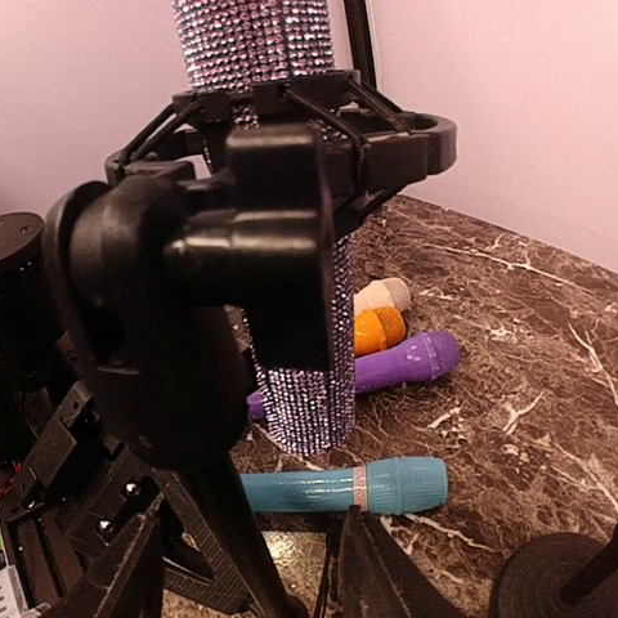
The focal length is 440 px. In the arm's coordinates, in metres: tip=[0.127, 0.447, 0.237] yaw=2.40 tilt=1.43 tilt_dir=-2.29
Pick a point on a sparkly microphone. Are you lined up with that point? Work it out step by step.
Sparkly microphone: at (241, 44)
Going straight down, the gripper lands: below the picture
Offset right in the picture ≈ 0.013 m
Offset up in the picture ≈ 0.058 m
Picture right, in the arm's axes = (cos(yaw), sin(yaw)) = (cos(2.40), sin(2.40)) = (-0.737, 0.675)
Picture up, in the arm's axes = (-sin(yaw), cos(yaw)) = (-0.675, -0.737)
Move = offset right · picture right + offset up · picture up = 0.013 · (-0.737, 0.675) + 0.058 · (-0.675, -0.737) = (-0.049, -0.034) m
Target = tip + move = (0.127, 0.447) + (-0.049, -0.034) = (0.078, 0.413) m
Length of the move = √((-0.049)² + (-0.034)²) = 0.060 m
Lined up (within 0.02 m)? 0.060 ≥ 0.02, so no
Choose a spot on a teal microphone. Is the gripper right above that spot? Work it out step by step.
Teal microphone: at (398, 486)
Going straight down, the gripper lands: below the picture
Offset right in the picture ≈ 0.073 m
Offset up in the picture ≈ 0.120 m
Picture right, in the arm's axes = (cos(yaw), sin(yaw)) = (cos(2.40), sin(2.40)) = (-0.737, 0.675)
Picture up, in the arm's axes = (-sin(yaw), cos(yaw)) = (-0.675, -0.737)
Move = offset right · picture right + offset up · picture up = 0.073 · (-0.737, 0.675) + 0.120 · (-0.675, -0.737) = (-0.135, -0.039) m
Target = tip + move = (0.127, 0.447) + (-0.135, -0.039) = (-0.008, 0.408) m
Length of the move = √((-0.135)² + (-0.039)²) = 0.141 m
Lined up (within 0.02 m)? 0.141 ≥ 0.02, so no
